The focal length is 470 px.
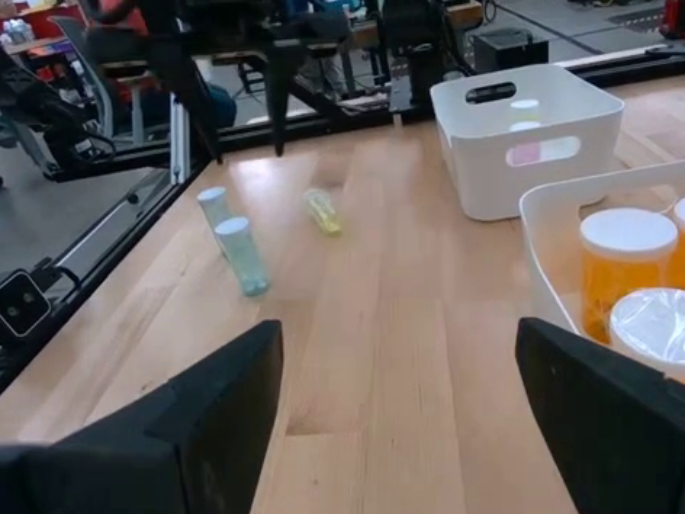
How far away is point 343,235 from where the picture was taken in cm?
45.0

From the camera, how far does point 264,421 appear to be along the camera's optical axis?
0.298 ft

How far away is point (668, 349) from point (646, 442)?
5.47 inches

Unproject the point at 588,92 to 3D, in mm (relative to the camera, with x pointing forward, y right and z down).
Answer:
(412, 221, -148)

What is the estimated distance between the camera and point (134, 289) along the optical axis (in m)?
0.450

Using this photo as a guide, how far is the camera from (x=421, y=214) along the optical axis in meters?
0.453

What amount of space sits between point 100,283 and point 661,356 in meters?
0.476

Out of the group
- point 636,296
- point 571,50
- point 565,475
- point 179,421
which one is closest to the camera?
point 179,421

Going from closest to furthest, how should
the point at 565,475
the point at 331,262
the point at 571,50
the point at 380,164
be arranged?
the point at 565,475
the point at 331,262
the point at 380,164
the point at 571,50

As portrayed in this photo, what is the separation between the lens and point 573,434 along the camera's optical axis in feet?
0.266

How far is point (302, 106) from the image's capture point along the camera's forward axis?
79.8 centimetres

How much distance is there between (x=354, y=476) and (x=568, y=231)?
183 millimetres

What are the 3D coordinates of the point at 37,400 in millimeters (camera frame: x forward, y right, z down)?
(343, -217, 102)

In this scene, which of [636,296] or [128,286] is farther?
[128,286]

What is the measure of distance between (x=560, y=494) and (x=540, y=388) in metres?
0.148

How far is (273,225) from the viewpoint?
50.1 centimetres

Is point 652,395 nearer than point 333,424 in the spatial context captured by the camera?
Yes

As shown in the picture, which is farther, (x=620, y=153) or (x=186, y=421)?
(x=620, y=153)

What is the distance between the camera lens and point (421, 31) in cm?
61.3

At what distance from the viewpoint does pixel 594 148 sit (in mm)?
346

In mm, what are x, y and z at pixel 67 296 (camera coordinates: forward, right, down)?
(450, -257, 37)

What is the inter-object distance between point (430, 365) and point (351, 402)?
0.053 m

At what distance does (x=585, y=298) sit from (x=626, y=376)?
0.677 feet
